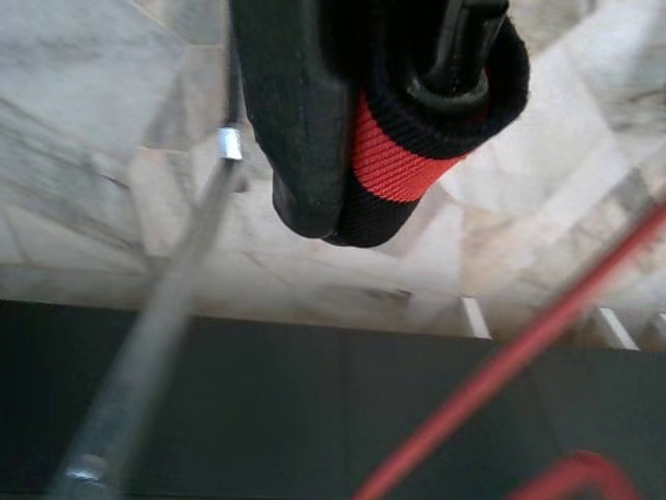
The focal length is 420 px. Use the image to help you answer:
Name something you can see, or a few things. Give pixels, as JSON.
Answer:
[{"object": "red band", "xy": [401, 156]}]

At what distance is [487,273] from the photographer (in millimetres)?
928

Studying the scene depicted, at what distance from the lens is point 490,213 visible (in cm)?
85.7

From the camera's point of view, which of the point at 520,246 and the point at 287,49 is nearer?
the point at 287,49

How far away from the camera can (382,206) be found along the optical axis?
6.9 cm

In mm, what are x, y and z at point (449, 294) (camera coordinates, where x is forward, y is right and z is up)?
(949, 261, -113)

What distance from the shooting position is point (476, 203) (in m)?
0.869

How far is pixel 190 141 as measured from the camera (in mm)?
892

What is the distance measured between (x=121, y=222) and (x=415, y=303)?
2.227ft

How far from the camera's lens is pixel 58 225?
956mm

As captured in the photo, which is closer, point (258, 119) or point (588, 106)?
point (258, 119)

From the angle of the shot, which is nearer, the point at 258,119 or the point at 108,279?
the point at 258,119

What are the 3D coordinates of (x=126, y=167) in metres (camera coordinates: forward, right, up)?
(0.919, -0.451, 0.168)

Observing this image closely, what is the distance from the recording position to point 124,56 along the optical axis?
0.752 m

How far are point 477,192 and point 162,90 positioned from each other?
657 millimetres

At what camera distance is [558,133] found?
880mm

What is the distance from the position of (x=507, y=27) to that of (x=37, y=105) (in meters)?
0.978

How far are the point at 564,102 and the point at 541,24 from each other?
178mm
